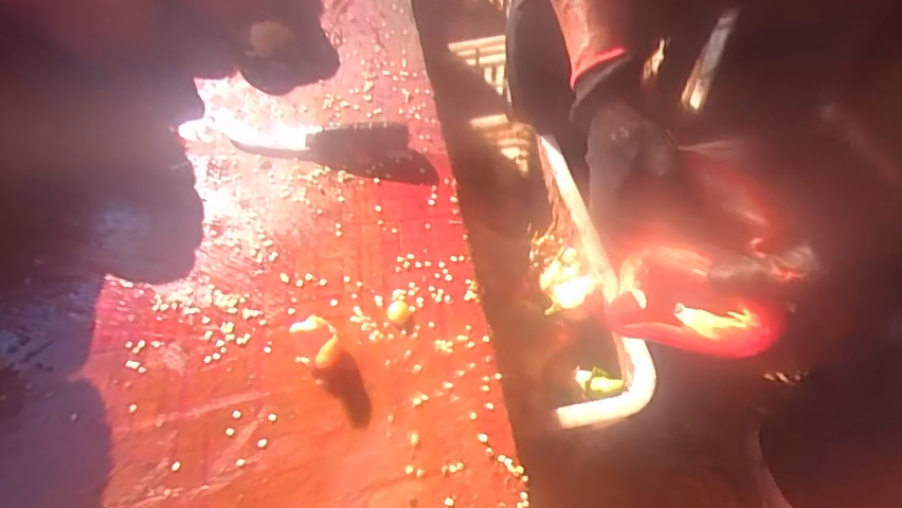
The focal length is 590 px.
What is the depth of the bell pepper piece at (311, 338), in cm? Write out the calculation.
Endpoints: (306, 318), (330, 367)
Real size: about 3.9 cm
Size in the image = sqrt((330 - 306)^2 + (367 - 318)^2) = 55 px
Distance from the camera = focal length * real size / size in the image = 590 * 3.9 / 55 = 41.8 cm
